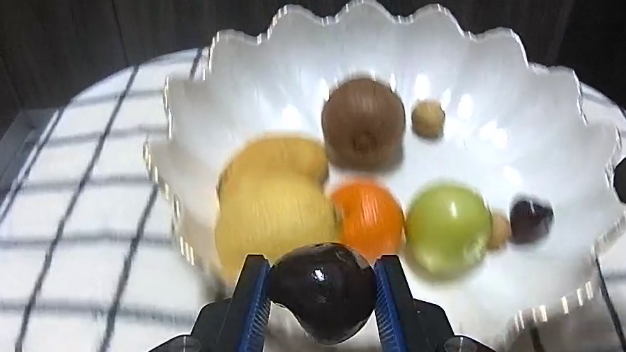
Query: how far away is the dark plum at 324,284 from the kiwi at 362,111
Use cm.
Result: 16.9 centimetres
Query: Do you know how wide the dark plum at 324,284 is (cm)?
Result: 2.8 centimetres
Query: Can you tell me whether the white scalloped bowl at 518,129 or the lemon at 270,215 is closer to the camera?
Result: The lemon
Query: Find the depth of the dark plum at 324,284. Use cm.
Result: 10.8 centimetres
Query: Work out how far the lemon at 270,215 is from the white scalloped bowl at 518,129. Use cm.
Result: 21.0 centimetres
